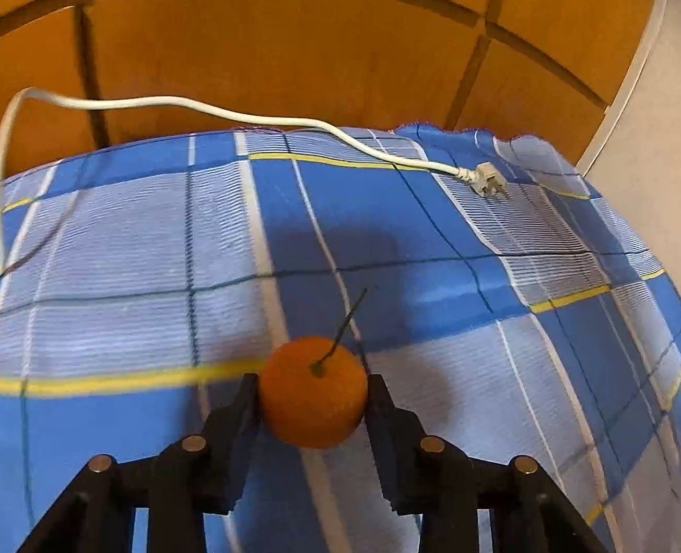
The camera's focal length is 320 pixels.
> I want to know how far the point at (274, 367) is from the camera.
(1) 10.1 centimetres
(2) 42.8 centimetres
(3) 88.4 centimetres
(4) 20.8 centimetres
(1)
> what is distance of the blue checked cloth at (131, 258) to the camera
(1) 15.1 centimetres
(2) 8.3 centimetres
(1)
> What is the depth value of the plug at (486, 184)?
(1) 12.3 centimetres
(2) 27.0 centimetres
(2)
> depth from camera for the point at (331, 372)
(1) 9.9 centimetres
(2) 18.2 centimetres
(1)
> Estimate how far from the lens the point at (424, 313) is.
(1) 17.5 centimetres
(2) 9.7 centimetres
(1)
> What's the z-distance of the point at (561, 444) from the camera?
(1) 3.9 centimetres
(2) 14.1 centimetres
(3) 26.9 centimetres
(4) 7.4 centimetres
(2)
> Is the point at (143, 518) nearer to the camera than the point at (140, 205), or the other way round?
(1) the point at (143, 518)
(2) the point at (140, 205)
(1)
